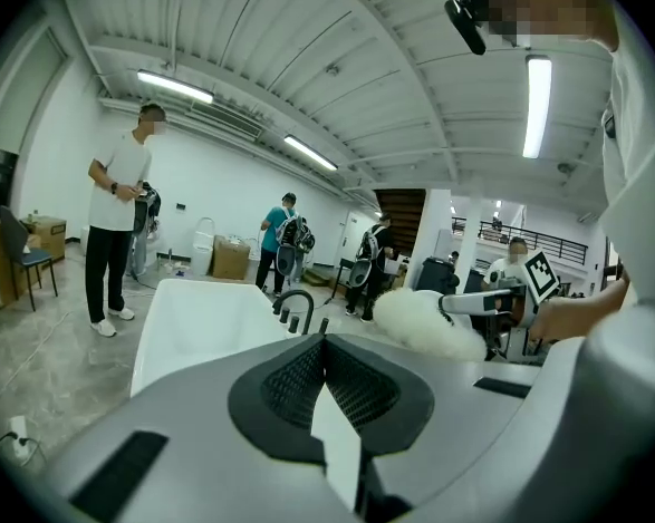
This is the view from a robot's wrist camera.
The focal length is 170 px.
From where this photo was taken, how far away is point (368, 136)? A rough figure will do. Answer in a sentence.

By my estimate, point (368, 136) is 2.3 m from the camera.

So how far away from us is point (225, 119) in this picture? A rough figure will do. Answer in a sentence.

In camera coordinates, point (225, 119) has a depth of 2.0 m.

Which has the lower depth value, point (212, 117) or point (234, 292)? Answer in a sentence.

Looking at point (212, 117) and point (234, 292), the camera sits closer to point (234, 292).

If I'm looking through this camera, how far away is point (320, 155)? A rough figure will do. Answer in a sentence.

By my estimate, point (320, 155) is 2.7 m from the camera.

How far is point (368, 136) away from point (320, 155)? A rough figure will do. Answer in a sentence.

Measured point to point, point (368, 136) and point (320, 155) are 0.9 m apart.

